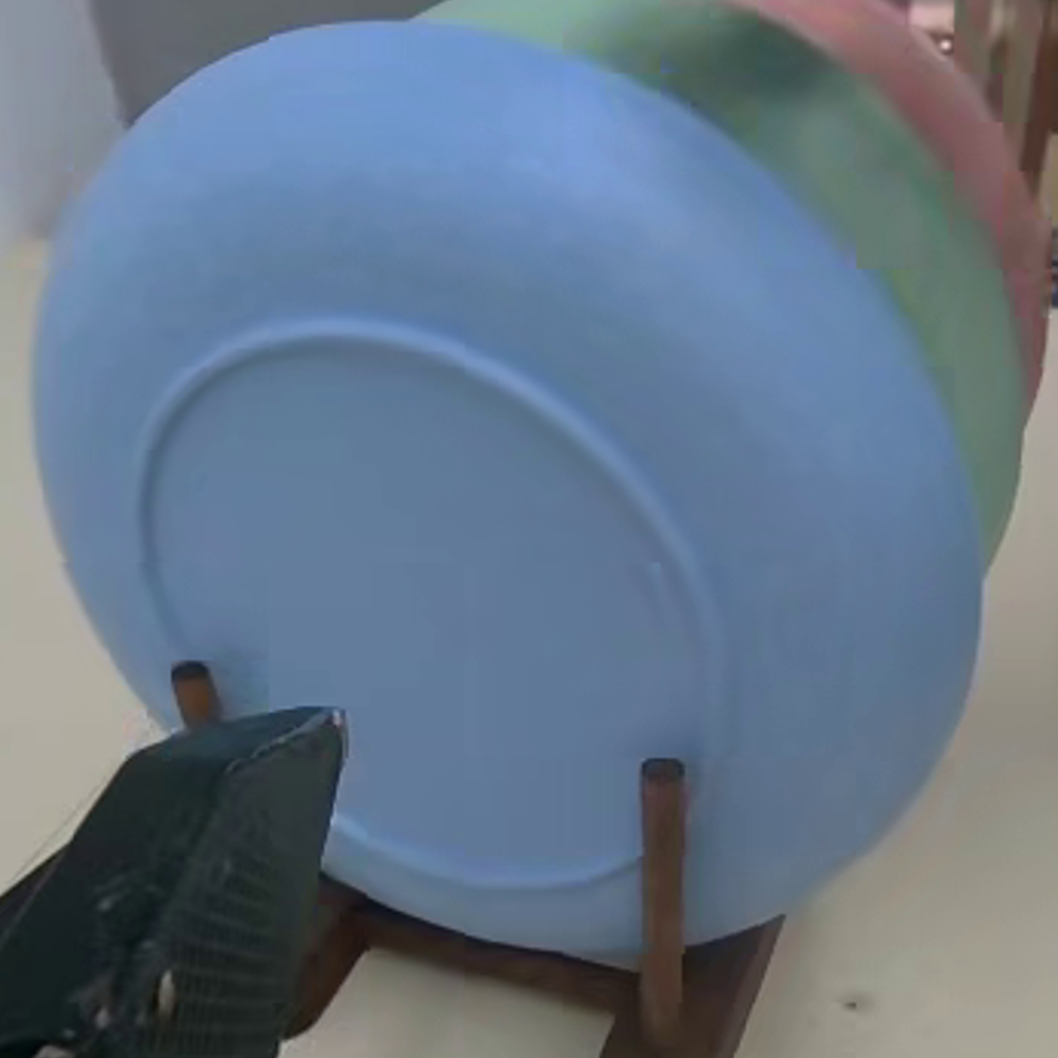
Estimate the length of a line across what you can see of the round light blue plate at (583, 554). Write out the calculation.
Physical size ≈ 15.5 cm
Edges: (127, 139), (882, 827)
Size in pixels = √((882 − 127)² + (827 − 139)²) = 1021 px
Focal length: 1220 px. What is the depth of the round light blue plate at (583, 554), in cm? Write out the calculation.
Distance from the camera = focal length × physical size / size in pixels = 1220 × 15.5 / 1021 = 18.5 cm
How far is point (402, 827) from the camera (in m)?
0.219
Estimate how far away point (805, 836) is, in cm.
19.9
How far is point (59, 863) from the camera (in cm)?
6.9
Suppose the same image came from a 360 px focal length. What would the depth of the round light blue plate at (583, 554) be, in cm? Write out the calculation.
Distance from the camera = focal length × physical size / size in pixels = 360 × 15.5 / 1021 = 5.5 cm
